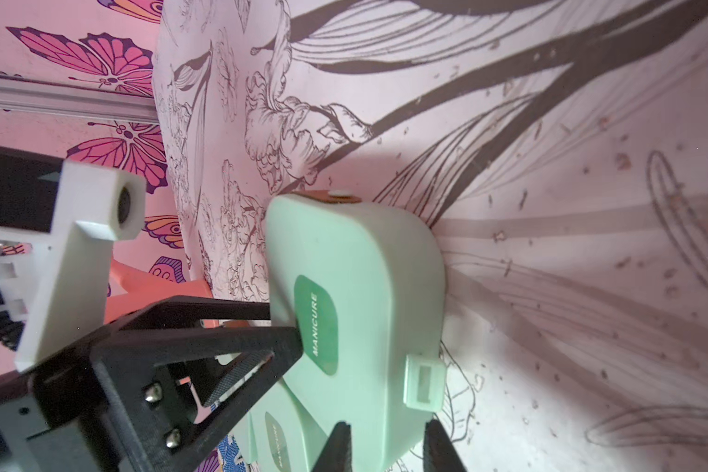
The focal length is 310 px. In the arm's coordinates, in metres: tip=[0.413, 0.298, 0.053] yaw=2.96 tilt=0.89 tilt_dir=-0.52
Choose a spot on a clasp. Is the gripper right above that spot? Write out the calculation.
Clasp: pixel (422, 380)
Where the gripper would land: (449, 400)
Error right in the image ≈ -0.007 m
Error up in the image ≈ 0.007 m
Image right, in the arm's axes = (cos(yaw), sin(yaw)) = (cos(2.96), sin(2.96)) = (-0.984, 0.181)
Image up, in the arm's axes = (-sin(yaw), cos(yaw)) = (-0.181, -0.984)
Move = error right * image right + error up * image up = -0.007 * (-0.984, 0.181) + 0.007 * (-0.181, -0.984) = (0.006, -0.008) m
Goal = tip + move = (0.413, 0.298) + (0.006, -0.008) = (0.419, 0.290) m
Length of the move = sqrt(0.006^2 + (-0.008)^2) = 0.010 m
Lined up (within 0.02 m)? 0.010 < 0.02, so yes
